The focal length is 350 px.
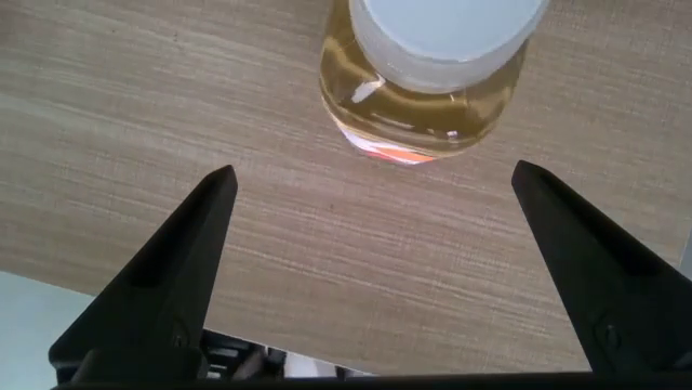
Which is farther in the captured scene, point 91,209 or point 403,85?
point 91,209

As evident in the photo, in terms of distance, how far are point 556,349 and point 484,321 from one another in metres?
0.048

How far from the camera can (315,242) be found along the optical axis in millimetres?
236

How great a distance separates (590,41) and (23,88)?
1.274 ft

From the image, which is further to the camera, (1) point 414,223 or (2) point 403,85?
(1) point 414,223

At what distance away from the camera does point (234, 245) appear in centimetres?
24.0

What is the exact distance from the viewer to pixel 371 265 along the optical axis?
233 mm

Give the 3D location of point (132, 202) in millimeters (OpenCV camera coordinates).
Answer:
(-150, 8, 247)

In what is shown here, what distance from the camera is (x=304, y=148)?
23.6cm

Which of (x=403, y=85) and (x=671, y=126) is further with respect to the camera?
(x=671, y=126)

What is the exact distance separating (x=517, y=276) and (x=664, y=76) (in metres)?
0.152

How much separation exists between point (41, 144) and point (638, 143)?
404mm

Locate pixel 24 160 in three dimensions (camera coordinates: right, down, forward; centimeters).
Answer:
(-23.3, -2.2, 25.4)

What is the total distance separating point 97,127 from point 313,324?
0.673 ft

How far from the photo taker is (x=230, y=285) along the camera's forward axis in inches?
9.49

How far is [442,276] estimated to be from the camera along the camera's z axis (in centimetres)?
22.9

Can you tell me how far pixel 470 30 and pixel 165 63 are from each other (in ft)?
0.756

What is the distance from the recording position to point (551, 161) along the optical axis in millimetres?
222

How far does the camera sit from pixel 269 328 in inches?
9.35

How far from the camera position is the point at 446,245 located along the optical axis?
0.751ft

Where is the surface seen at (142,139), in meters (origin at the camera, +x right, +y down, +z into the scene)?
(-0.142, -0.036, 0.246)
